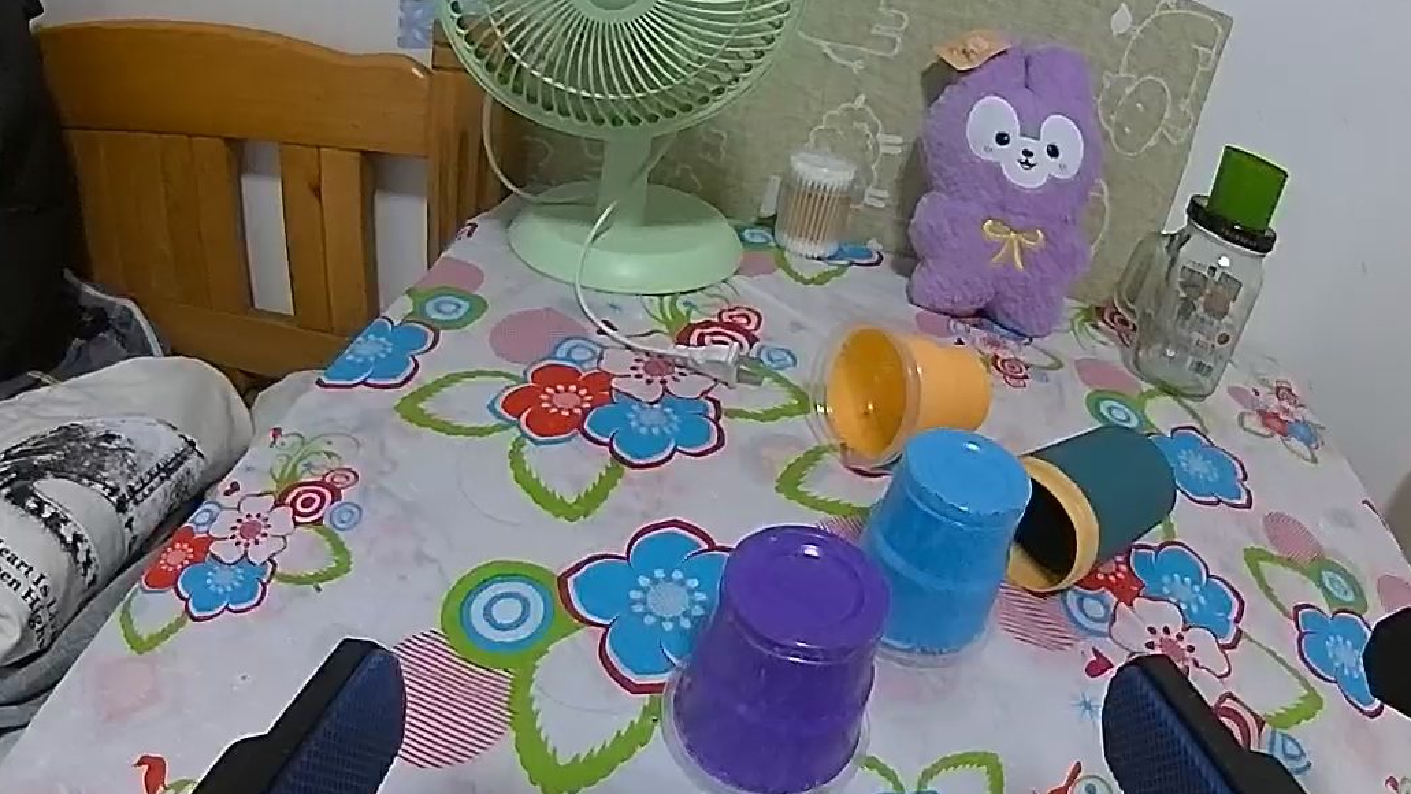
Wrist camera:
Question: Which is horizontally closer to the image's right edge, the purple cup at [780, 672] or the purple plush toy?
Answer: The purple plush toy.

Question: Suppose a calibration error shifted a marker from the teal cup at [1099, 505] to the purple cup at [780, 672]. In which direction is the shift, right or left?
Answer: Left.

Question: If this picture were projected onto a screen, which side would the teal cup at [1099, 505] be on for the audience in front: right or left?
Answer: Right.

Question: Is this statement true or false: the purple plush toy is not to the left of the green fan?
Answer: True.

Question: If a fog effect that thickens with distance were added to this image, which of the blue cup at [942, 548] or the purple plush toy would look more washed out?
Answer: The purple plush toy.

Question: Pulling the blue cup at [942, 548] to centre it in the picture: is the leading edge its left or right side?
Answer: Left.

